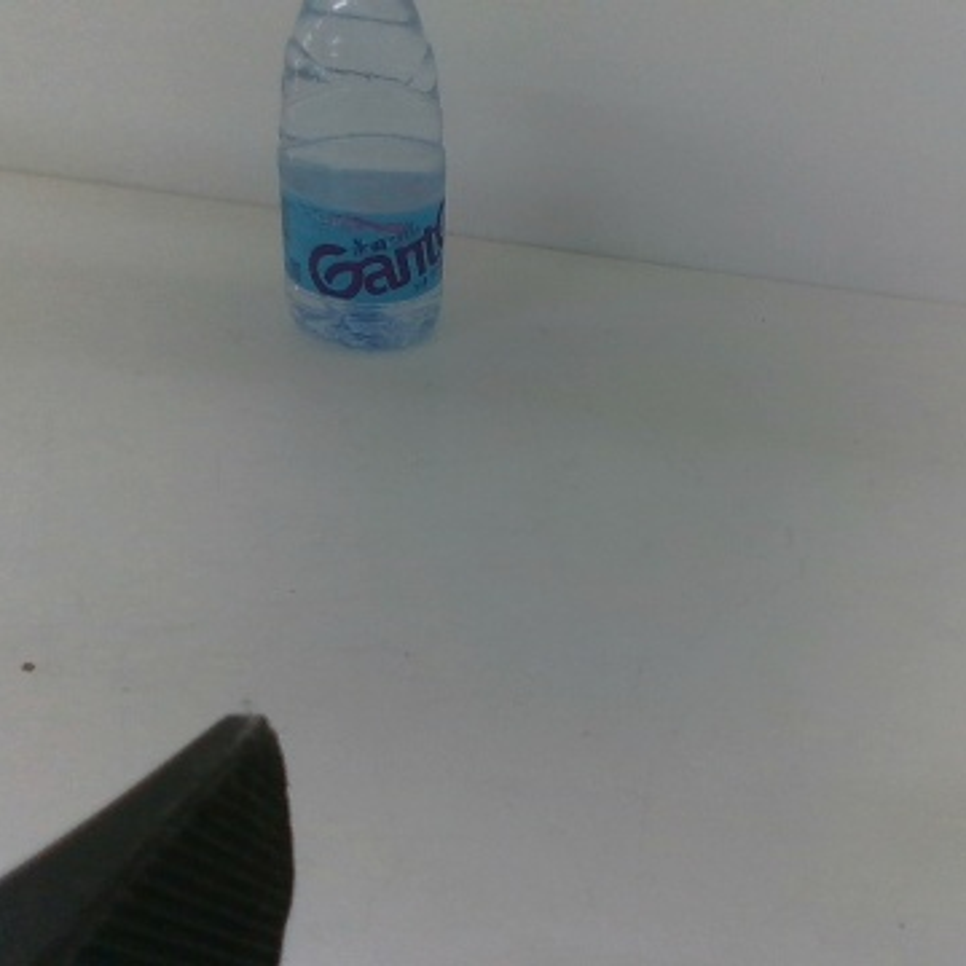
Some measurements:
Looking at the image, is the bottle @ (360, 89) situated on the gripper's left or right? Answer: left
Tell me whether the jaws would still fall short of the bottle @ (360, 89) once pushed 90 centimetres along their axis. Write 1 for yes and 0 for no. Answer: 0
